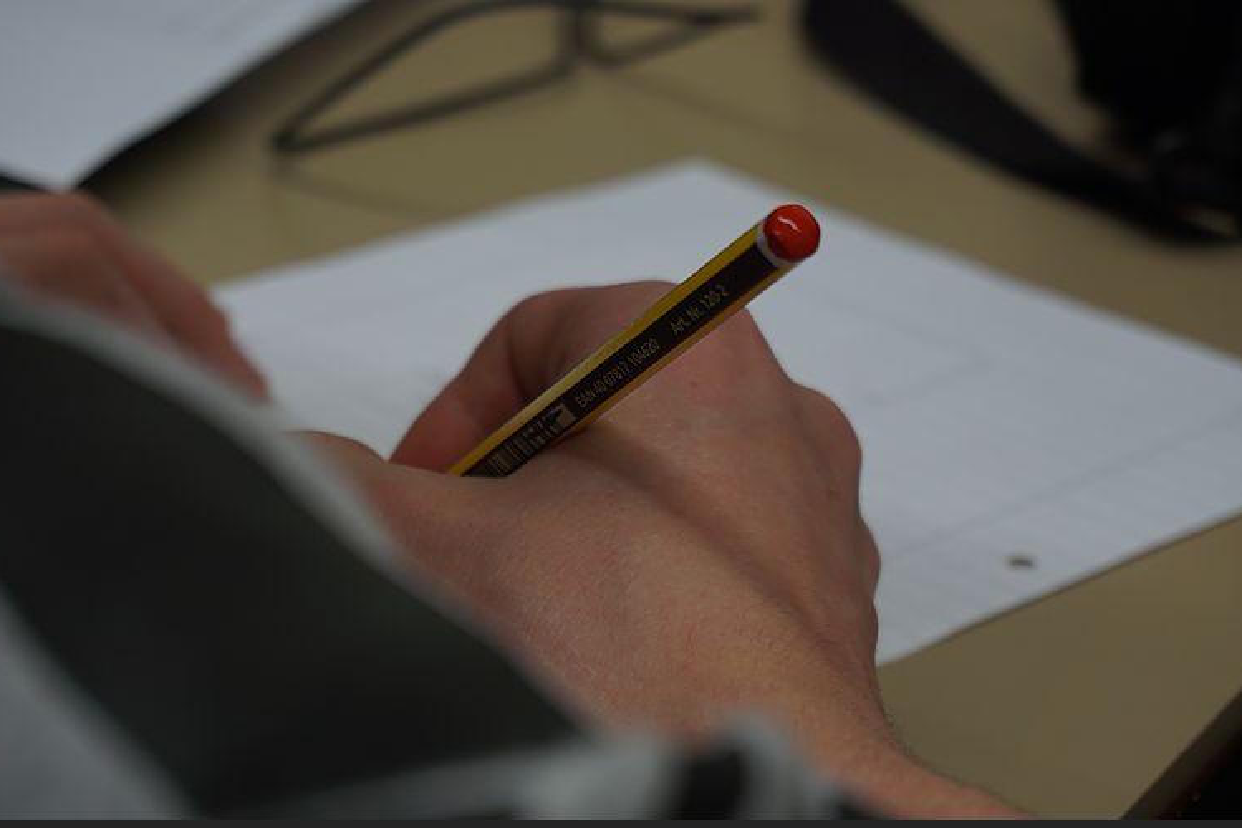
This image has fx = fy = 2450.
For the pencil located at (651,341), the width is eight millimetres.
In this image, the depth of the pencil located at (651,341) is roughly three hundred fifty-two millimetres.
